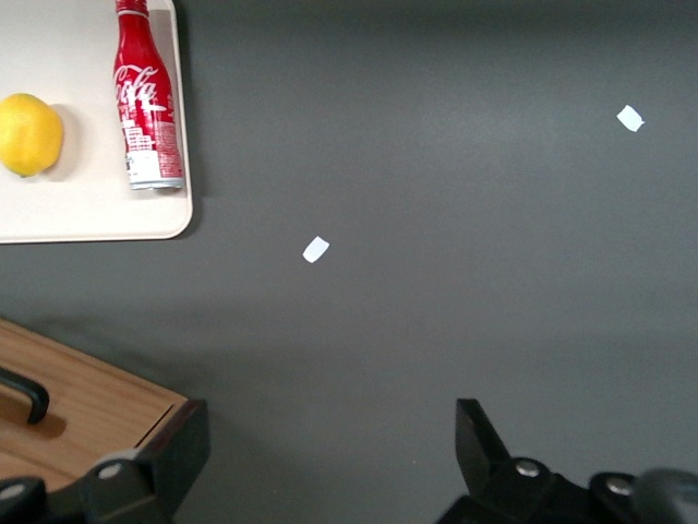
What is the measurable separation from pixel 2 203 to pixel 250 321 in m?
0.305

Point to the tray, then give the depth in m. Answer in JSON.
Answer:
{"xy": [94, 213], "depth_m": 0.468}

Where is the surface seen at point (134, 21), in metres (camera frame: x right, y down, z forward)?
(-0.213, -0.234, 0.404)

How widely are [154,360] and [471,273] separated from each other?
38.7 cm

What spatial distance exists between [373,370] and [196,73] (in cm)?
38.6

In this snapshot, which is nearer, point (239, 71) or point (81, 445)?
point (81, 445)

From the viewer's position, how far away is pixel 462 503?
0.252 feet

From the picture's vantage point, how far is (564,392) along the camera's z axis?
0.506 metres

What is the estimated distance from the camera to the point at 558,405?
50.9cm

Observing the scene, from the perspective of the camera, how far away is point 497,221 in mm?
472

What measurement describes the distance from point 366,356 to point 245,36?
1.238 ft

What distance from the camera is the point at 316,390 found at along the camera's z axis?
503 millimetres

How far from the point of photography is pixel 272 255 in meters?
0.477

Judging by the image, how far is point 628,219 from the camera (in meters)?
0.473

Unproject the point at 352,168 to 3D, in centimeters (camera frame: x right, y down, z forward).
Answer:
(-0.1, -10.3, 46.3)

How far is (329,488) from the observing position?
0.524m

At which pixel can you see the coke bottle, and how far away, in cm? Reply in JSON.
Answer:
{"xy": [143, 94], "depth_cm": 40.4}

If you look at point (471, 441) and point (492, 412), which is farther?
point (492, 412)

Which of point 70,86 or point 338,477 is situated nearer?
point 70,86
